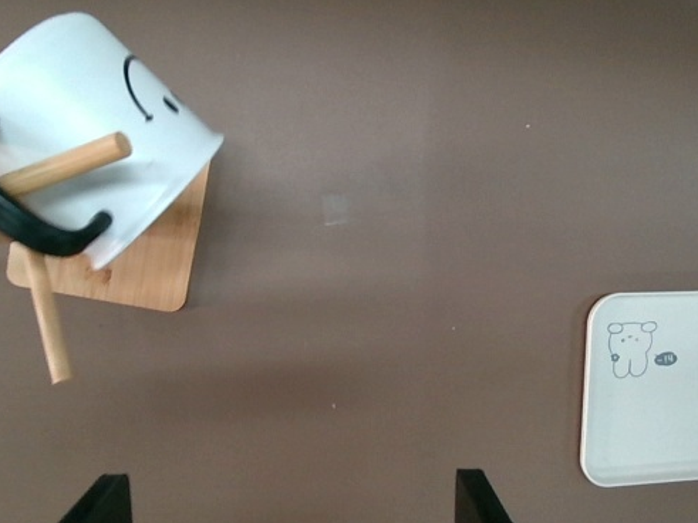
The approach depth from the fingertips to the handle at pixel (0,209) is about 0.04 m.
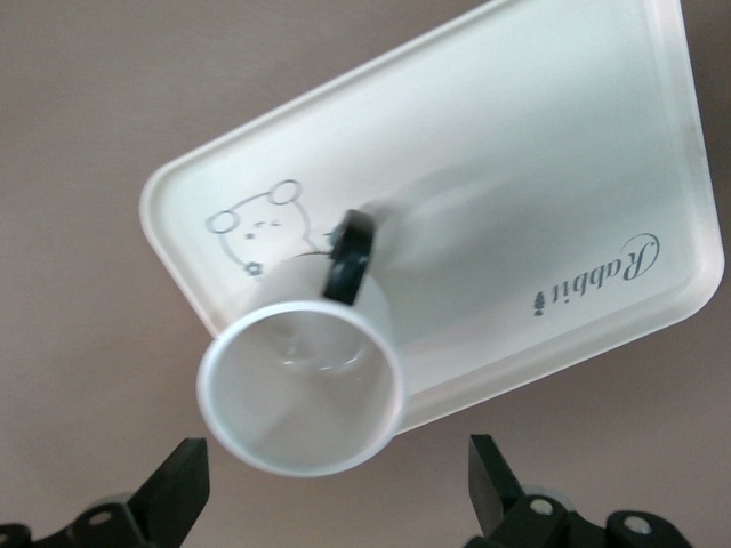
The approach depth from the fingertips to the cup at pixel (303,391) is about 0.11 m.
